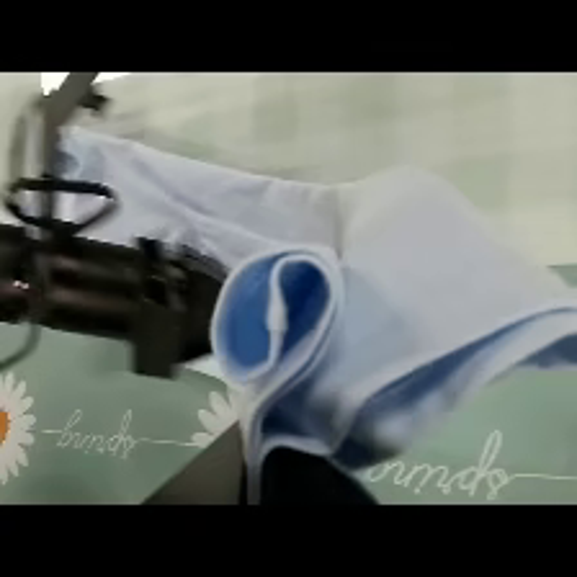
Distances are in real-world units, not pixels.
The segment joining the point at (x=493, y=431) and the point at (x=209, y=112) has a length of 0.35m.
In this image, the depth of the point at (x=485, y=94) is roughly 0.41m.
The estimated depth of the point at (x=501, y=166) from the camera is 0.40m.
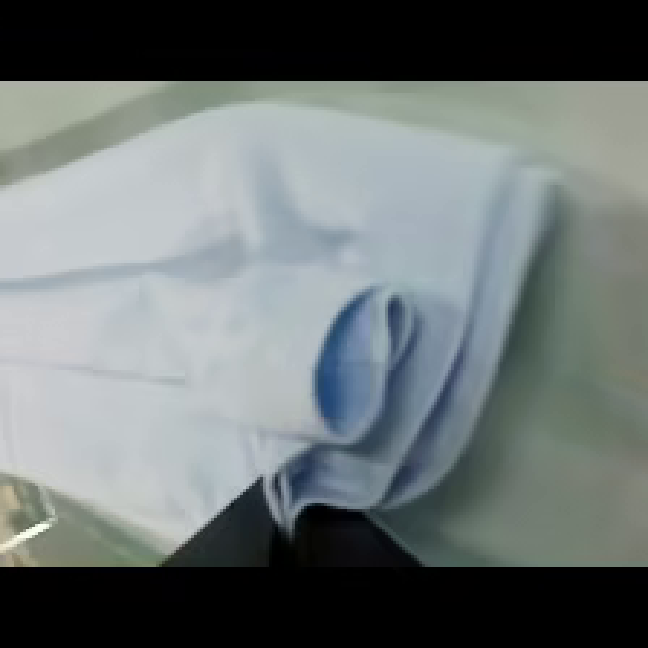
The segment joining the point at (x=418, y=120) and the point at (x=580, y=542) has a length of 0.11m.
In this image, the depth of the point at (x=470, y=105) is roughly 0.14m.
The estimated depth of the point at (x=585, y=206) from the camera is 0.13m.
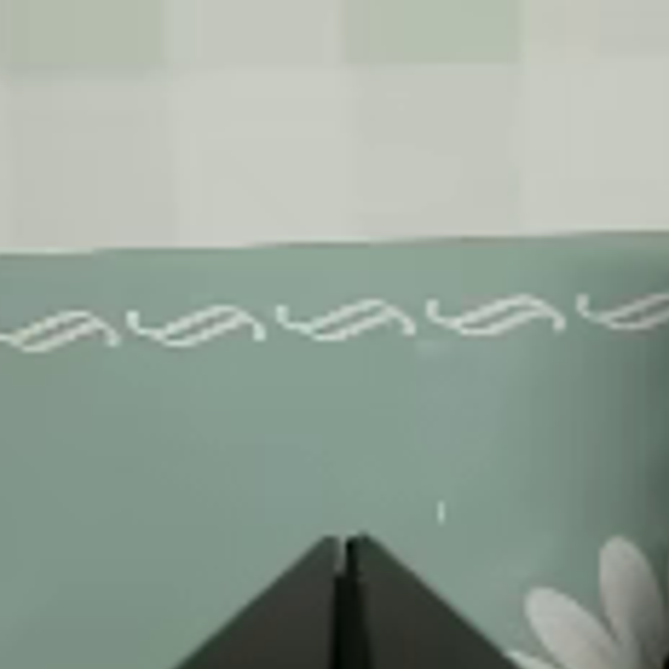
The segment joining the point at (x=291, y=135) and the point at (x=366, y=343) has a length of 0.05m.
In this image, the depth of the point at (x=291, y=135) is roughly 0.32m.
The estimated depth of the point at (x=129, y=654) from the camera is 0.34m.
